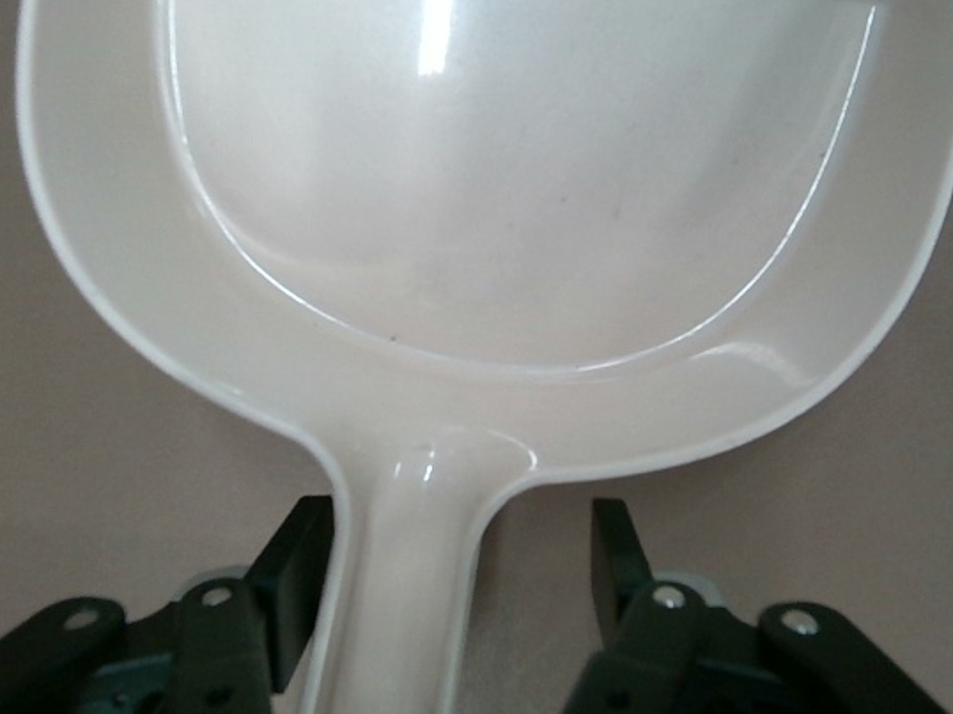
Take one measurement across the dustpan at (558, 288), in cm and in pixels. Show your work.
Physical size: about 18.0 cm
Edge pixels: (82, 288), (911, 288)
Size in the image = 911 - 82 = 829 px
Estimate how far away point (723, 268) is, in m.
0.18
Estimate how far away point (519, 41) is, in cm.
18.3
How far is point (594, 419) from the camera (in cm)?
15.7
